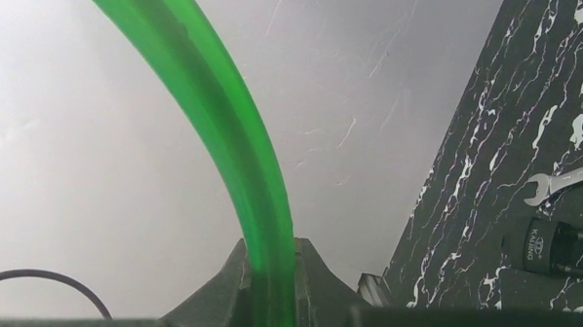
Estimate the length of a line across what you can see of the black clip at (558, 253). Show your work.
Actual size ≈ 5.1 cm
Edges: (555, 274), (563, 222)
Size in the image = √((563 - 555)² + (274 - 222)²) = 53 px
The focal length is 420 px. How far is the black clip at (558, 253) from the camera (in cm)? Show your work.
Depth = focal length × actual size / size in the image = 420 × 5.1 / 53 = 40.4 cm
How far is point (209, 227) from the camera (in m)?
0.790
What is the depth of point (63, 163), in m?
0.726
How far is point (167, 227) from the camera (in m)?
0.783
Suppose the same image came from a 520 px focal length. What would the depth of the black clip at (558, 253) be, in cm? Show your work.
Depth = focal length × actual size / size in the image = 520 × 5.1 / 53 = 50.0 cm
